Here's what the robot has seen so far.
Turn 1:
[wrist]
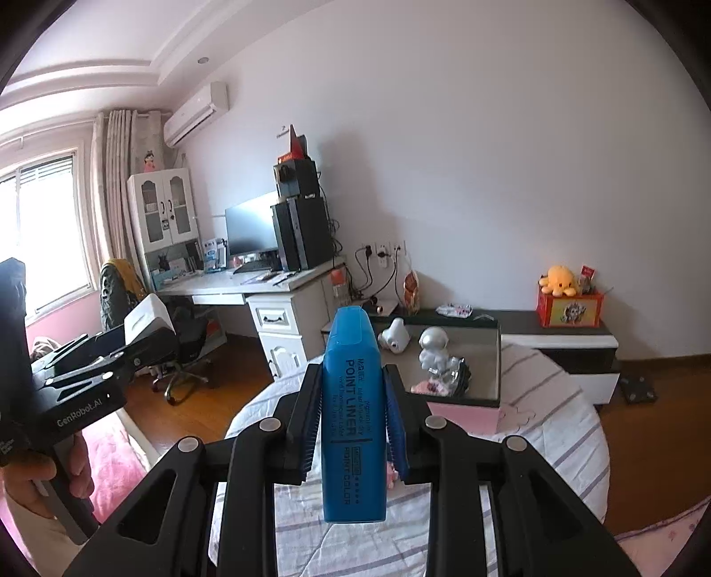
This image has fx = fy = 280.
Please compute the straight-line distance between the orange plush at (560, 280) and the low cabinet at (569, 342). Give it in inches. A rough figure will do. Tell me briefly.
About 11 in apart.
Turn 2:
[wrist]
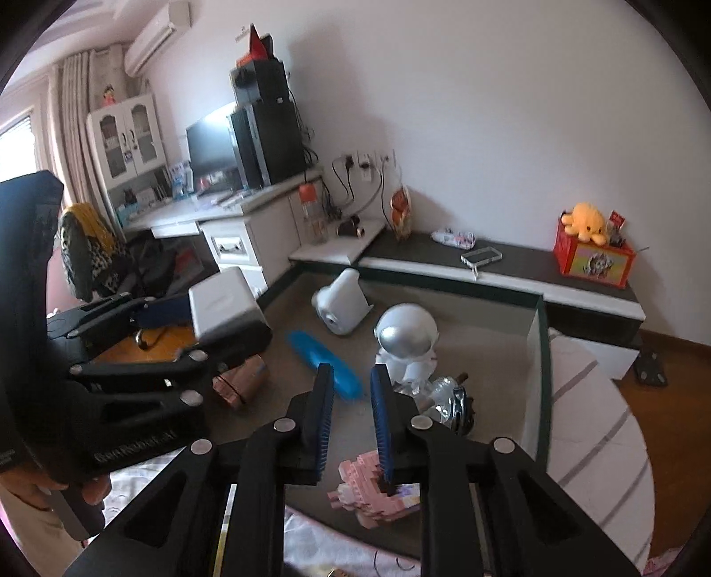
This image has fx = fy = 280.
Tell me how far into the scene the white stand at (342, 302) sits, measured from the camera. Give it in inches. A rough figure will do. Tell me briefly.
Looks like 11 in.
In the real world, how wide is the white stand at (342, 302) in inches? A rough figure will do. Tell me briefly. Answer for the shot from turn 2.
I'd say 2 in.
